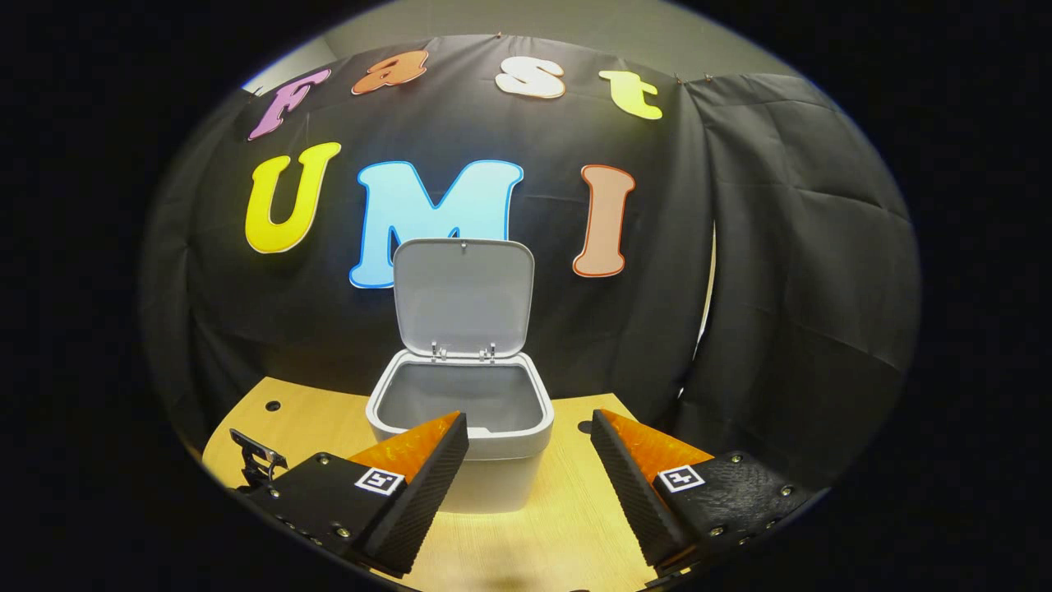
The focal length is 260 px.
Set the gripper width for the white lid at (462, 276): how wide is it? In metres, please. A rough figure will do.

0.19 metres

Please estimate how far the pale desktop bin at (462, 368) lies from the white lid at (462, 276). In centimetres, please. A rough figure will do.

16 centimetres

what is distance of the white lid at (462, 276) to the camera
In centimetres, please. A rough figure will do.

34 centimetres

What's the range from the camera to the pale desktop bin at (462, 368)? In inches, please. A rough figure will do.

15 inches

